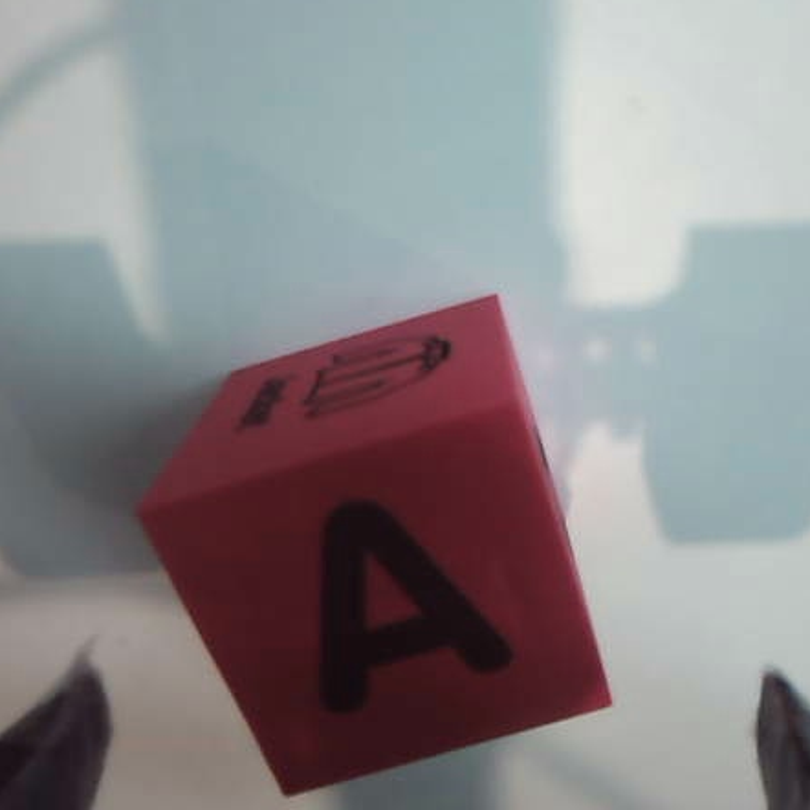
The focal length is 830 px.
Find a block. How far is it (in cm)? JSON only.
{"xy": [354, 521], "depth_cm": 10.3}
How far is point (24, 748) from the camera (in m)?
0.081
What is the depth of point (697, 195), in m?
0.149
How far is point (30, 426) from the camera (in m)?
0.156
